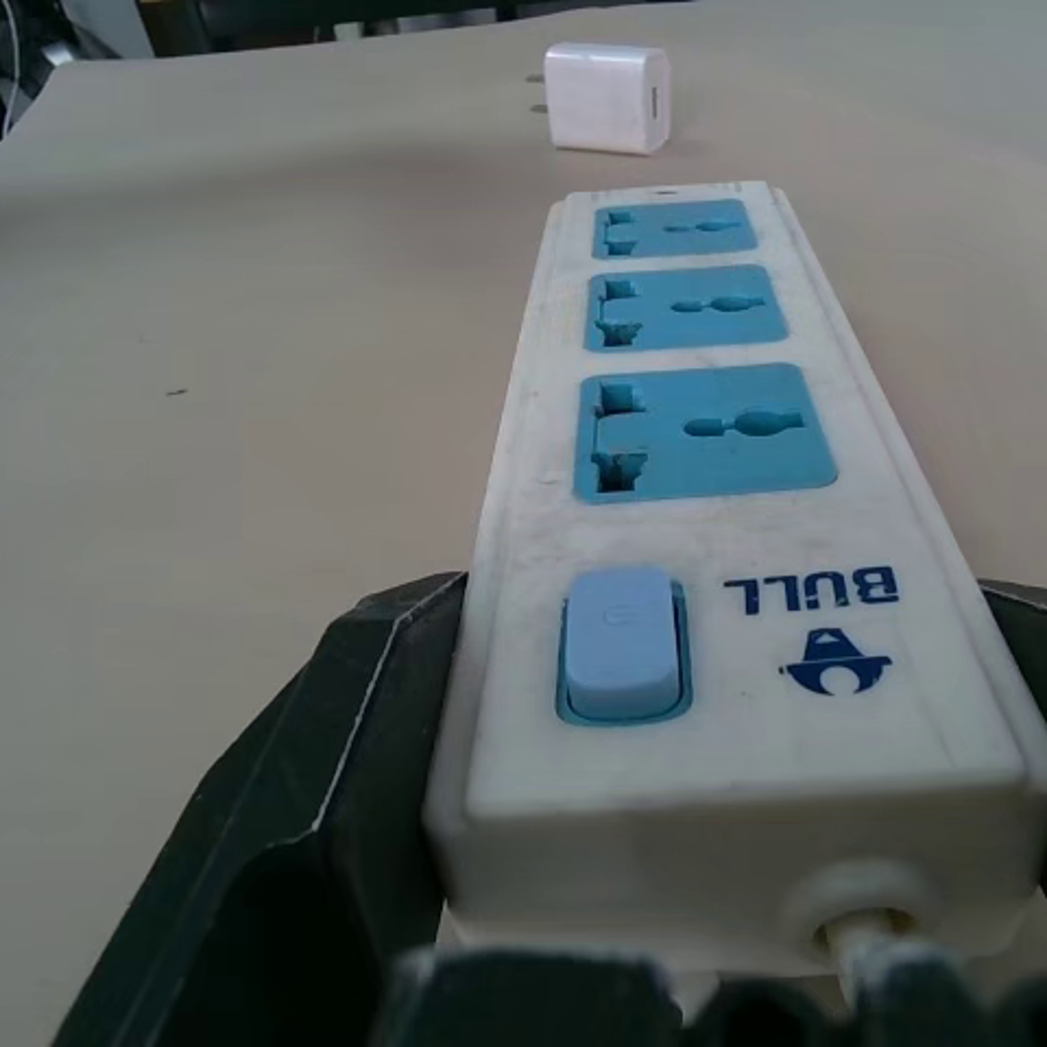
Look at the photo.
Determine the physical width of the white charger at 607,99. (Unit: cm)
It measures about 5.1 centimetres.

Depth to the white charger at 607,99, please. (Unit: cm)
I'd say 33.9 centimetres.

